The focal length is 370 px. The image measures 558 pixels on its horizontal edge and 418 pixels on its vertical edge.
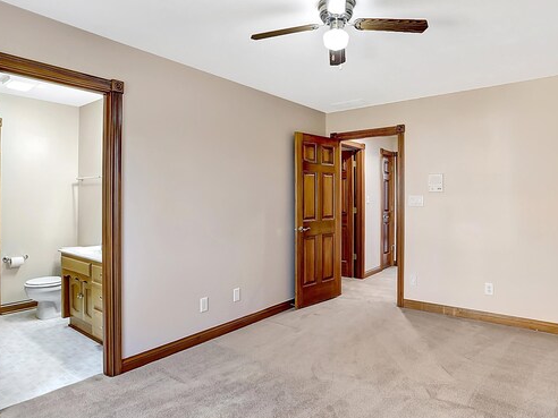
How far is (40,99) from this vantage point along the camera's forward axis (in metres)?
4.29

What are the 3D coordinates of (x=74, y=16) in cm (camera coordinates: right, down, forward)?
(-129, -122, 230)

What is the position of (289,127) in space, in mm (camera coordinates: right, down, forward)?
(125, -965, 4367)

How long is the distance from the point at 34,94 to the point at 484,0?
4.42 m

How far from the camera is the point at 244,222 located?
12.4 feet

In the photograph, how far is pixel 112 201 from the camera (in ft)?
8.72

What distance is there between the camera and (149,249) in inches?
114

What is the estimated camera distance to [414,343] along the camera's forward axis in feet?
10.8

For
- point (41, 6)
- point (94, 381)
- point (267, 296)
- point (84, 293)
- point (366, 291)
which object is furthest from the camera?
point (366, 291)

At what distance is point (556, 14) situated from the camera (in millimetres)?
2263

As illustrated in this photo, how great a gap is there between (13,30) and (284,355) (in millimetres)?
2914

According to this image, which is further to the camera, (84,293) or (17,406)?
(84,293)

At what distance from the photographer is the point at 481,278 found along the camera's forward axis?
389 centimetres

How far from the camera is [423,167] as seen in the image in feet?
13.9

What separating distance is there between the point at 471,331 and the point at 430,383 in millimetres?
1272

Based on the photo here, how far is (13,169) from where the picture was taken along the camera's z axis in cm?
419

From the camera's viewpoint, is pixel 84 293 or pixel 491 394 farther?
pixel 84 293

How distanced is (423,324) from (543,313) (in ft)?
3.56

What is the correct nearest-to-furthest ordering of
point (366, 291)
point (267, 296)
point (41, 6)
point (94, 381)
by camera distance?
point (41, 6) → point (94, 381) → point (267, 296) → point (366, 291)

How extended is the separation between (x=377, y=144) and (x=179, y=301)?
4.57m

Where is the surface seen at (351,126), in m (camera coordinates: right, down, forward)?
(0.92, -1.07, 4.77)

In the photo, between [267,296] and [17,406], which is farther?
[267,296]

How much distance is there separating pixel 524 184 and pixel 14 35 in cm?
428
